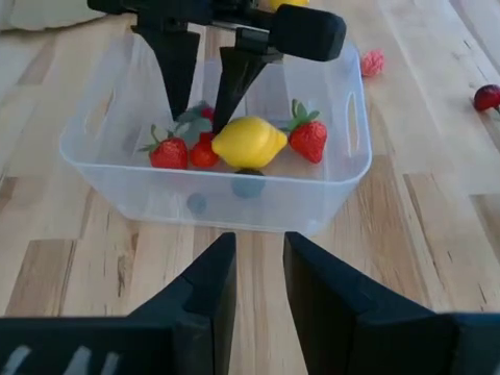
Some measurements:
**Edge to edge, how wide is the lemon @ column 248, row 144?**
around 4.5 centimetres

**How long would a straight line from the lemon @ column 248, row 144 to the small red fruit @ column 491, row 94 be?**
around 24.1 centimetres

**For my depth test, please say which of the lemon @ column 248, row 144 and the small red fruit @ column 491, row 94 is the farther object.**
the small red fruit

